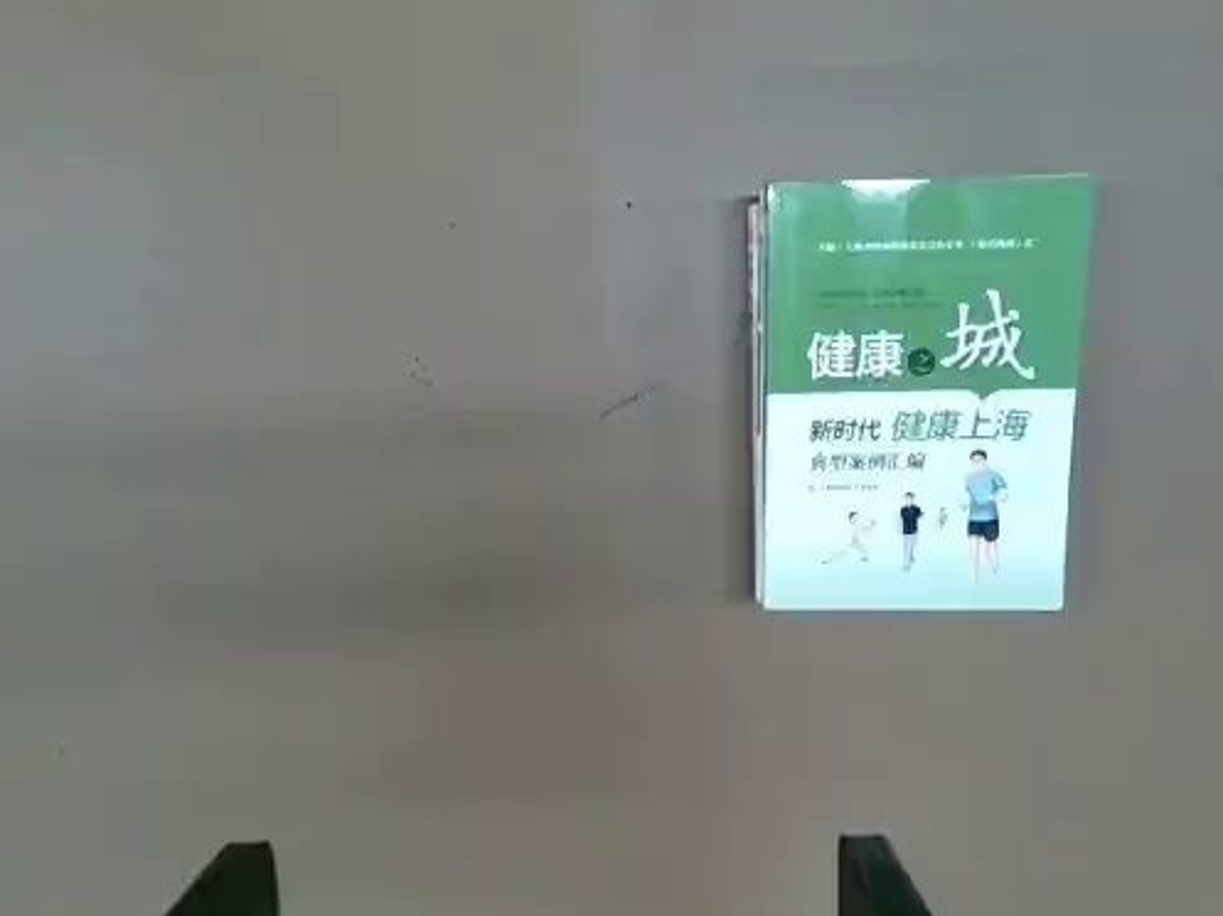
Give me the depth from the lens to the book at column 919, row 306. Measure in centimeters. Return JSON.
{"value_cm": 51.7}
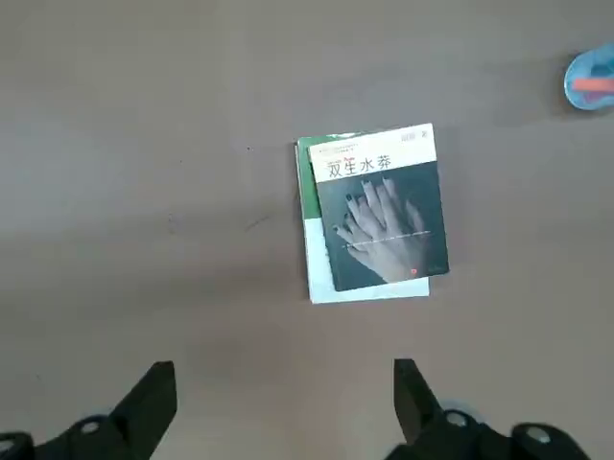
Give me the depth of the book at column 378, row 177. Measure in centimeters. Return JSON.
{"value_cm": 50.3}
